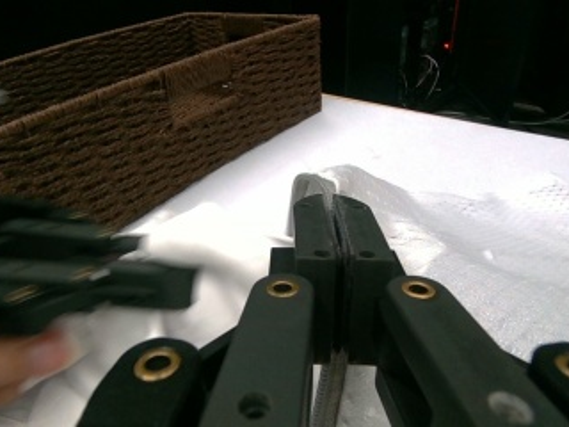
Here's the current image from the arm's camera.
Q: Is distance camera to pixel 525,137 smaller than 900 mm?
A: Yep.
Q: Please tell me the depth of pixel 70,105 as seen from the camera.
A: 291 mm or so.
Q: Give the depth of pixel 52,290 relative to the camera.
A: It's 150 mm away.
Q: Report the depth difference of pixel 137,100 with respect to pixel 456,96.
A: Close to -1474 mm.
